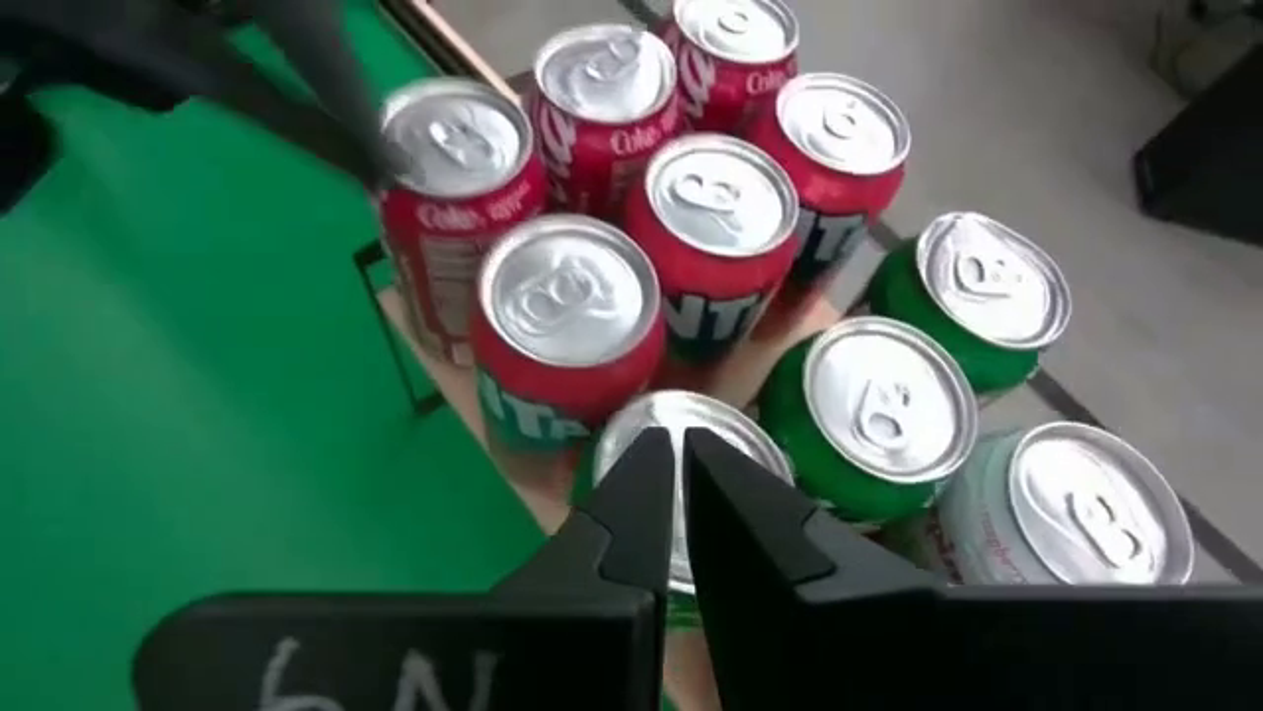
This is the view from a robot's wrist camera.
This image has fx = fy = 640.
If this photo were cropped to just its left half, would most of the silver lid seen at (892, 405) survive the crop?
no
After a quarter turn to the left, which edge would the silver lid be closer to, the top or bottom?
top
